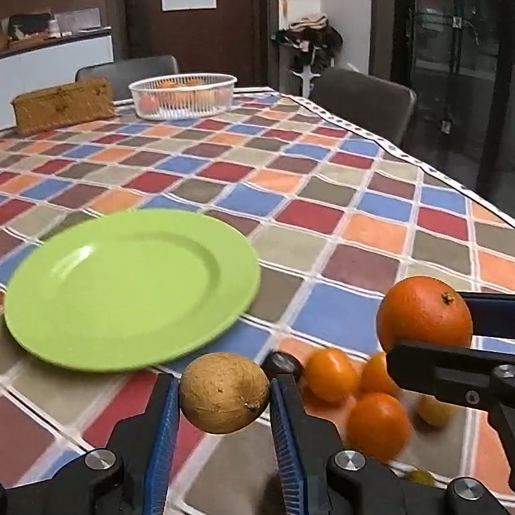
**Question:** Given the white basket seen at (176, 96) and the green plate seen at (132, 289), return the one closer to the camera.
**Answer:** The green plate sits closer.

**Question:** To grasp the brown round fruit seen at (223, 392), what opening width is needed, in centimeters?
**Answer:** About 2.7 cm across.

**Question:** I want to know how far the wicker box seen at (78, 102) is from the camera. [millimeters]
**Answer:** 861 mm, roughly.

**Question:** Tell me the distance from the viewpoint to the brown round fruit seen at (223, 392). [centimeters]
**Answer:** 11.3 cm or so.

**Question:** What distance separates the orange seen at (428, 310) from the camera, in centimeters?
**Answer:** The depth is 13.6 cm.

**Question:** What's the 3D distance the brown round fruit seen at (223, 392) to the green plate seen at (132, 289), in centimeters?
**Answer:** Looks like 23.6 cm.

